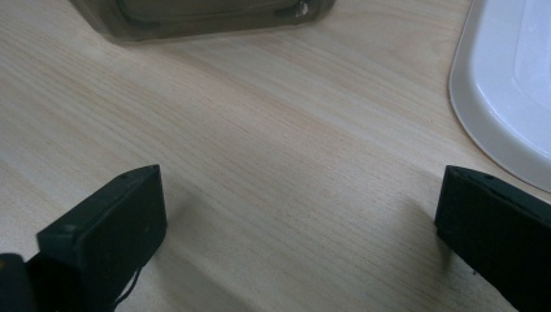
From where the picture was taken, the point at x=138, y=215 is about 0.07 metres away.
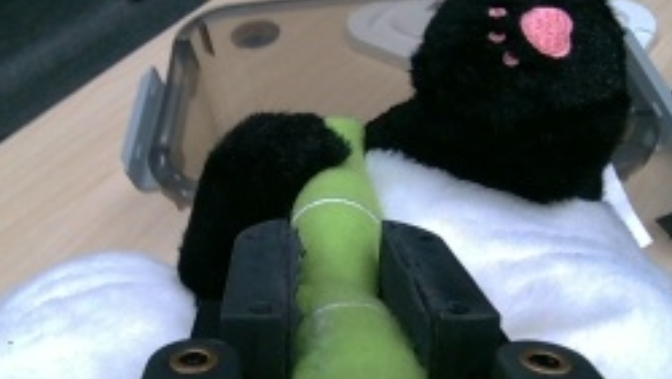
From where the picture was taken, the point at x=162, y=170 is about 0.27 metres away.
